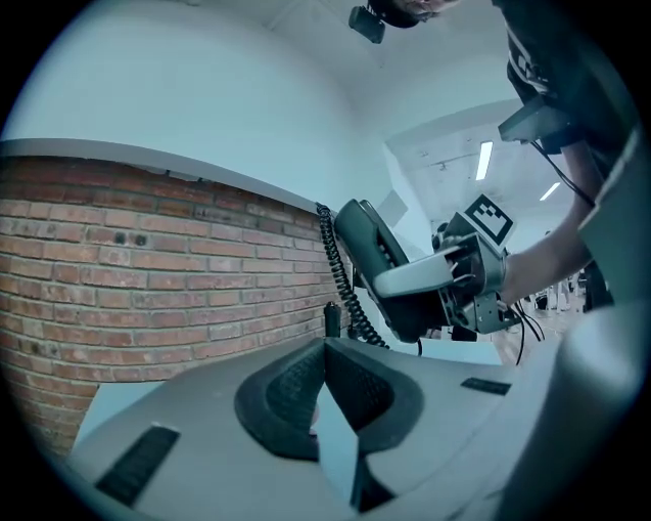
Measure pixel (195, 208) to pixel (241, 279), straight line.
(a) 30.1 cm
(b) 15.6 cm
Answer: (a) 30.1 cm
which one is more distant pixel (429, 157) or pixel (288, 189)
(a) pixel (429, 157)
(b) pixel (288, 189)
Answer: (a) pixel (429, 157)
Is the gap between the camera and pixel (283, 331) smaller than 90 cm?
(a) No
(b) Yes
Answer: (b) Yes
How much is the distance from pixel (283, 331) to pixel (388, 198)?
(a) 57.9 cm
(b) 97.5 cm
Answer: (b) 97.5 cm
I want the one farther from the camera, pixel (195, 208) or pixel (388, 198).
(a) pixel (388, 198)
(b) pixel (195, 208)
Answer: (a) pixel (388, 198)
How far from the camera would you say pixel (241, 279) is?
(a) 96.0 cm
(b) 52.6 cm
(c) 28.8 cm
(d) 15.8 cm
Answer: (b) 52.6 cm
